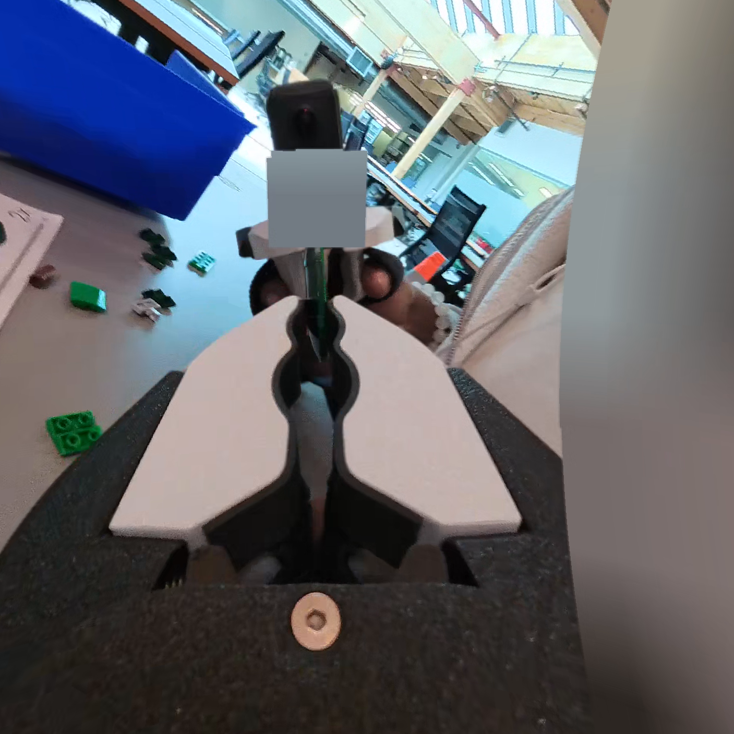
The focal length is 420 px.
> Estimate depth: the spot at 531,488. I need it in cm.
About 7.5 centimeters
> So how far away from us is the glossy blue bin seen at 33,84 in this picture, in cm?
About 22.1 centimeters
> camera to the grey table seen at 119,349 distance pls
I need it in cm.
About 20.2 centimeters
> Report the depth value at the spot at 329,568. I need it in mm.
About 195 millimeters
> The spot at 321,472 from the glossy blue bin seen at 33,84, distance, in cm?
About 29.5 centimeters
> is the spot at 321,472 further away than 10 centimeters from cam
Yes
